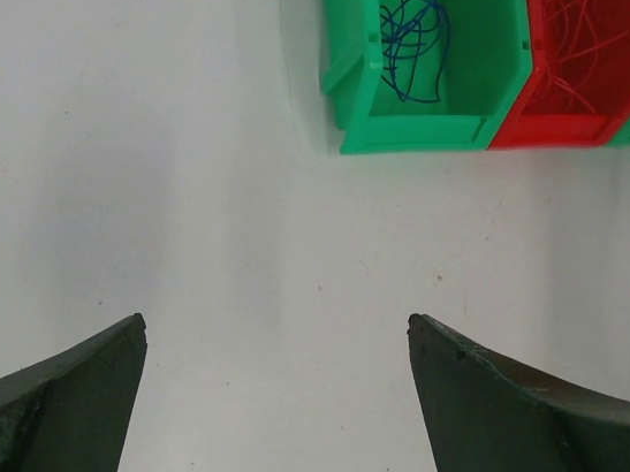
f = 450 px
Find the depth of the red bin.
=> ~34.8 centimeters
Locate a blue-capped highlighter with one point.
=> not found
